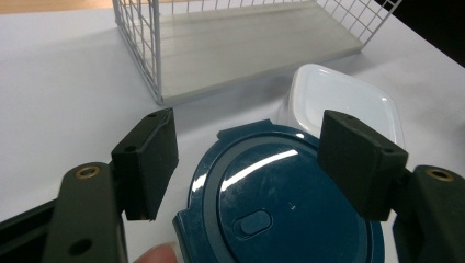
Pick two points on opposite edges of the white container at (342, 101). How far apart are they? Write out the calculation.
Actual size ≈ 13.0 cm
Opposite edges: (289, 91), (402, 129)
Size in the image = √((402 - 289)² + (129 - 91)²) = 119 px
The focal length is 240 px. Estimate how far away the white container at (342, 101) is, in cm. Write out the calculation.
Depth = focal length × actual size / size in the image = 240 × 13.0 / 119 = 26.2 cm
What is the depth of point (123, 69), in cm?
29.8
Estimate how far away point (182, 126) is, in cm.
27.1
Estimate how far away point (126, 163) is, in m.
0.07
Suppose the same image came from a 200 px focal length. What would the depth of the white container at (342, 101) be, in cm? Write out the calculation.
Depth = focal length × actual size / size in the image = 200 × 13.0 / 119 = 21.8 cm
